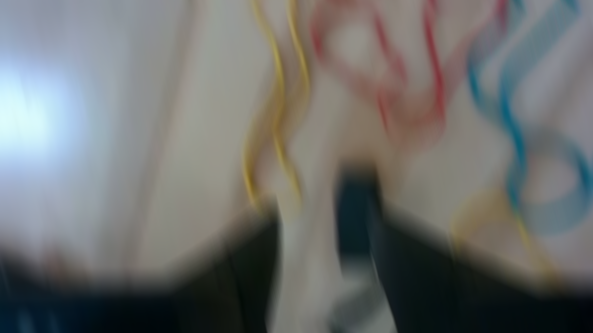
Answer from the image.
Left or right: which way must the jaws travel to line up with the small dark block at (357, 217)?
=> Right.
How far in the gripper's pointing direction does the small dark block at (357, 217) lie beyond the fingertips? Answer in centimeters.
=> 4.8 cm.
